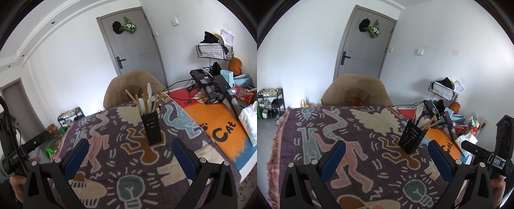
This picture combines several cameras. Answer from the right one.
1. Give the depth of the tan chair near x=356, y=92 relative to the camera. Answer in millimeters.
758
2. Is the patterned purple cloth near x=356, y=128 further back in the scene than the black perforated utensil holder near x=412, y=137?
yes
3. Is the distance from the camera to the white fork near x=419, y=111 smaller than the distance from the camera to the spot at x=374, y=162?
no
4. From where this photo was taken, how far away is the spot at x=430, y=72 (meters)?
0.962
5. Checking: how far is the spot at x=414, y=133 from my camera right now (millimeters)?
343
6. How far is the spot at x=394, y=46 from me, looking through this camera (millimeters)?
1440
